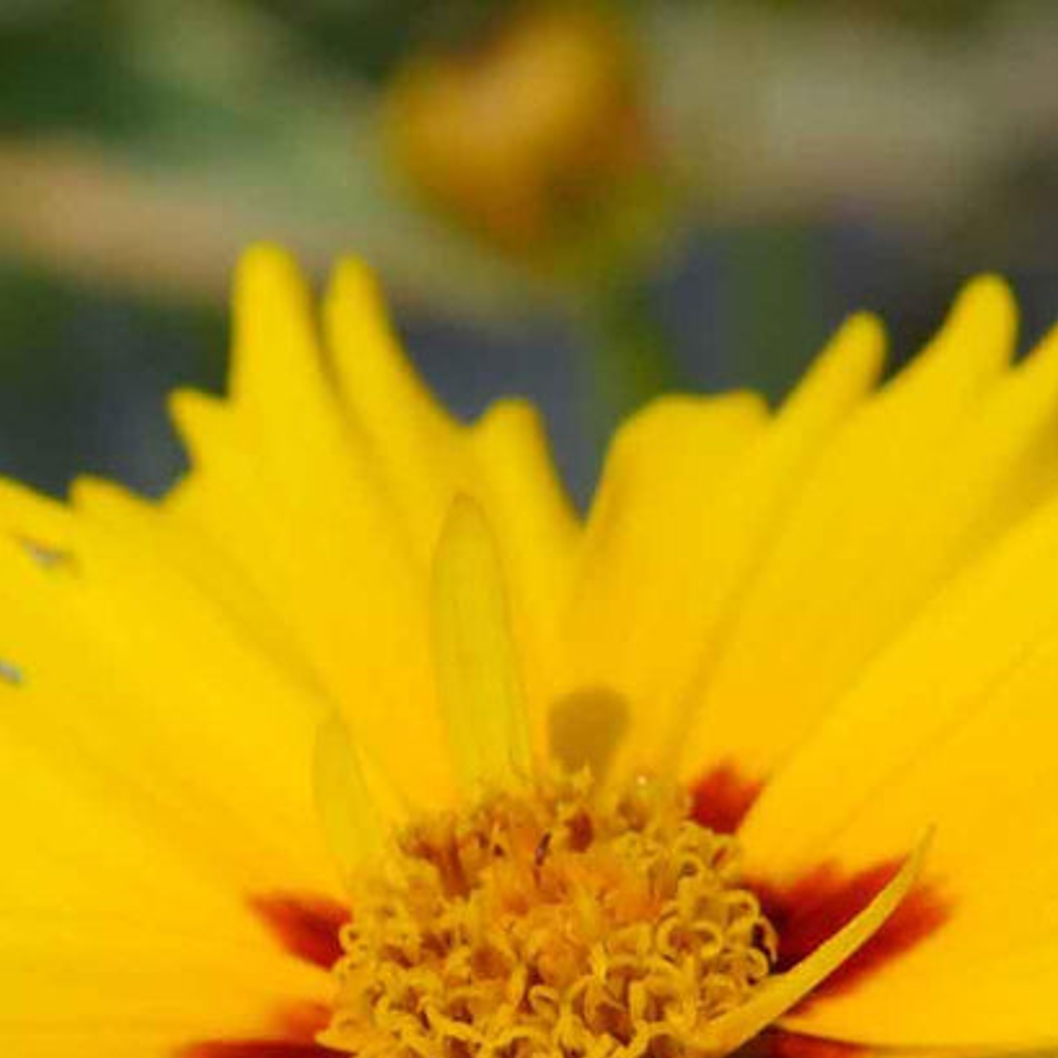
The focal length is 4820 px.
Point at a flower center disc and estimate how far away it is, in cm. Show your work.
Pixel: (549, 955)
Edges: (327, 1028), (751, 893)
Apparent size = √((751 - 327)² + (1028 - 893)²) = 445 px
Physical size ≈ 1.2 cm
Depth = focal length × physical size / apparent size = 4820 × 1.2 / 445 = 13.0 cm
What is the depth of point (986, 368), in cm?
14.2
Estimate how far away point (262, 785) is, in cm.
14.0
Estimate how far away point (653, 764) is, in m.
0.140
